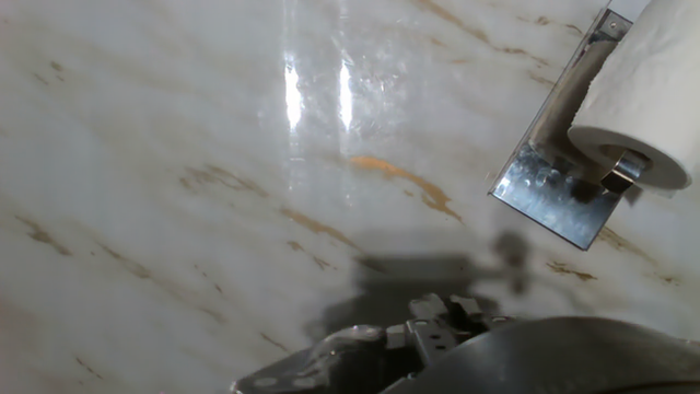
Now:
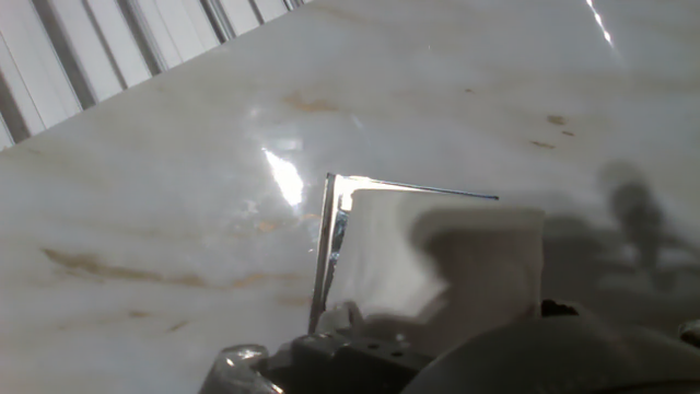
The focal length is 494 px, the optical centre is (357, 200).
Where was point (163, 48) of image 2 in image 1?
out of view
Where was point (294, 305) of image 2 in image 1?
[537, 82]
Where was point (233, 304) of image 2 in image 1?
[499, 63]
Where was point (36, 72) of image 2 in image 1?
out of view
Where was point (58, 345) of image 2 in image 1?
[377, 39]
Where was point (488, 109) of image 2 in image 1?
out of view
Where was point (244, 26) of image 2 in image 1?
out of view
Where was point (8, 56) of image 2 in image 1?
out of view
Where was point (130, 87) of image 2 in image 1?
out of view
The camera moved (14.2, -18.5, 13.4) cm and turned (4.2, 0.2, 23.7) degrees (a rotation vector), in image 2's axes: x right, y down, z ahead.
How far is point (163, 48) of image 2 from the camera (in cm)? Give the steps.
In image 1: out of view, so can't triangulate
Depth by eye ≈ 29.5 cm
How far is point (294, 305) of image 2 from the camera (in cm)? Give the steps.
In image 1: (537, 82)
Lens distortion: small
Without the rotation = (537, 82) rotated by (-4.2, -0.2, -23.7) degrees = (478, 58)
Disparity in y = 58 − 305 = -247 px
Pixels from centre = 58 − 200 = -142 px
Depth = (focal length × move down − pixels from centre × move ahead) / disparity = (494 × (-18.5) − (-142) × 13.4) / (-247) = (-9139 − (-1902.8)) / (-247) = -7236.2 / (-247) = 29.3 cm
